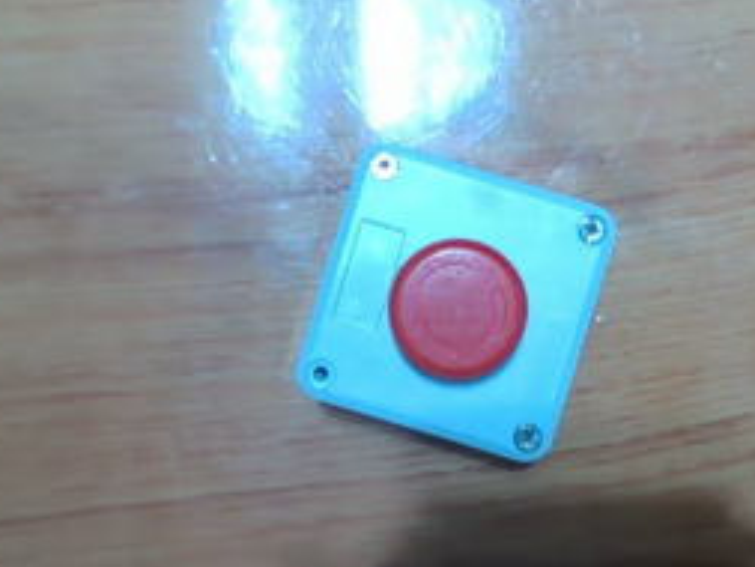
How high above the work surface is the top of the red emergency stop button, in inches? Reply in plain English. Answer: It reaches 3.4 inches.
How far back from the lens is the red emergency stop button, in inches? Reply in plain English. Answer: The camera is 13.4 inches from the red emergency stop button.
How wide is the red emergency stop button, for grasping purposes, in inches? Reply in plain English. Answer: About 1.3 inches.
